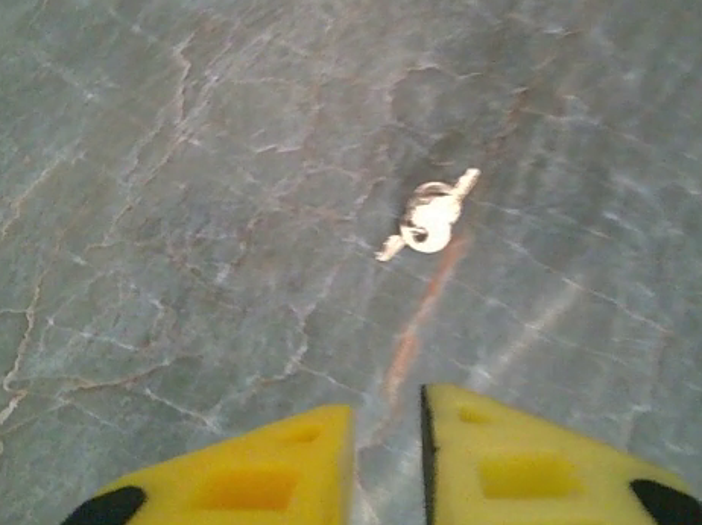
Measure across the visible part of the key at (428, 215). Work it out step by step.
Actual size ~ 1.6 cm
Edges: (406, 202), (452, 229)
Apparent size = sqrt((452 - 406)**2 + (229 - 202)**2) = 53 px
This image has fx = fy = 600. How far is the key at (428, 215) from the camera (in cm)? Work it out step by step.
Distance from the camera = focal length * actual size / apparent size = 600 * 1.6 / 53 = 18.1 cm
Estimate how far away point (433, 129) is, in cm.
18.2
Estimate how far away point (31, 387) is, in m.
0.148
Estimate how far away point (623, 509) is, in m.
0.058
